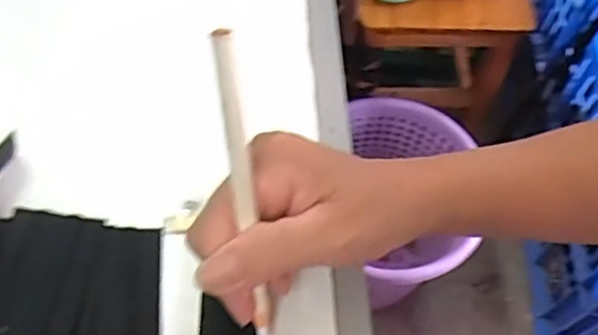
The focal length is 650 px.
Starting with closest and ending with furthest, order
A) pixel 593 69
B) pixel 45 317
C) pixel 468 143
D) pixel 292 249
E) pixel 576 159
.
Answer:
pixel 292 249, pixel 45 317, pixel 576 159, pixel 593 69, pixel 468 143

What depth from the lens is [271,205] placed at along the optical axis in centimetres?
27.6

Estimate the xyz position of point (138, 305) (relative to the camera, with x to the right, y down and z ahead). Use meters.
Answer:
(-0.079, 0.068, 0.322)

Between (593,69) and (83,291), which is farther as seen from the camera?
(593,69)

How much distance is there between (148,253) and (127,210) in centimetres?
2.7

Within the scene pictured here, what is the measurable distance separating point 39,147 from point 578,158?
0.977 feet

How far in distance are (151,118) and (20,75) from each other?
0.079 metres

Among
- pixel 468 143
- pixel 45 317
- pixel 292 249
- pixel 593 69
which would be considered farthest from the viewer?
pixel 468 143

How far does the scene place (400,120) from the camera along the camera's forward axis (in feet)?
3.172

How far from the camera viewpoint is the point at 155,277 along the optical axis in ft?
1.089

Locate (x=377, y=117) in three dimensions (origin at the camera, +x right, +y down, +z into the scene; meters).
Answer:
(0.116, -0.074, 0.970)

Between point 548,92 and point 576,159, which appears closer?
point 576,159

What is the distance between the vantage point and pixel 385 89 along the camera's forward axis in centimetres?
95.9

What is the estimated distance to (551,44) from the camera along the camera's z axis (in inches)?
38.76

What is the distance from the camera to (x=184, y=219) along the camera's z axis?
34.5cm

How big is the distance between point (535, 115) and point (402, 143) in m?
0.204

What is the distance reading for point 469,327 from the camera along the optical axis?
1.057 meters

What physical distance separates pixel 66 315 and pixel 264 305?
9.7 cm

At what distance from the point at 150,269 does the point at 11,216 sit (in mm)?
78

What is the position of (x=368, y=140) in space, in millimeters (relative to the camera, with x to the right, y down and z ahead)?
(105, -42, 995)

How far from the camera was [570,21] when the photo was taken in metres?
0.922

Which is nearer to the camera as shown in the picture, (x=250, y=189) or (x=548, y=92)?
(x=250, y=189)

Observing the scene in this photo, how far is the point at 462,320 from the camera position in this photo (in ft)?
3.485
